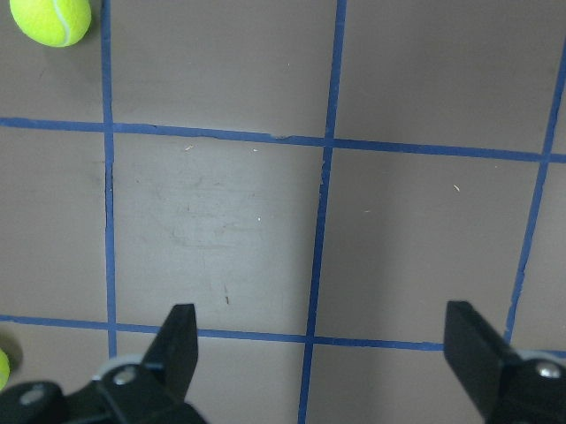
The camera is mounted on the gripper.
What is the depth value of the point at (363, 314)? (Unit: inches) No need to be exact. The point at (363, 314) sits about 20 in away.
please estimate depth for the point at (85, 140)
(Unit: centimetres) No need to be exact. Roughly 45 cm from the viewpoint.
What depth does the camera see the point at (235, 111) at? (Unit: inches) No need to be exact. I'd say 17 in.
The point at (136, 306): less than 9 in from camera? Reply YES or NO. NO
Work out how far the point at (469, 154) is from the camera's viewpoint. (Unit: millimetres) Around 455 mm.
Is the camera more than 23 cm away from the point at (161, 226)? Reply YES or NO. YES
